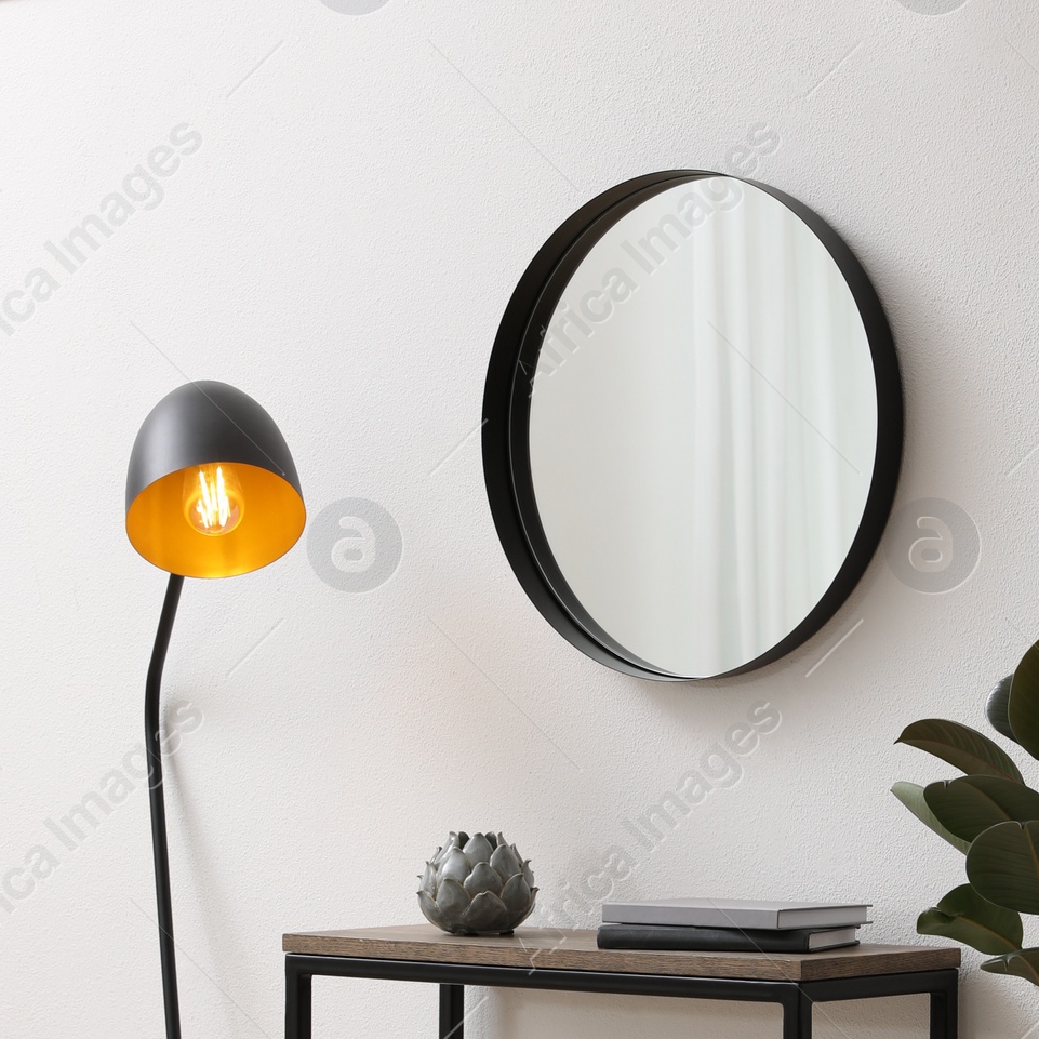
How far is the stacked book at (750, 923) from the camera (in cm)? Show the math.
Endpoints: (601, 923), (860, 927)
True span ≈ 27.6 cm
Span in pixels = √((860 − 601)² + (927 − 923)²) = 259 px
Focal length ≈ 2380 px
Depth = focal length × true span ÷ span in pixels = 2380 × 27.6 ÷ 259 = 253.6 cm
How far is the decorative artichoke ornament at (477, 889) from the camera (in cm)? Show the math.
Endpoints: (417, 890), (536, 890)
True span ≈ 14.0 cm
Span in pixels = 536 − 417 = 119 px
Depth = focal length × true span ÷ span in pixels = 2380 × 14.0 ÷ 119 = 280.0 cm
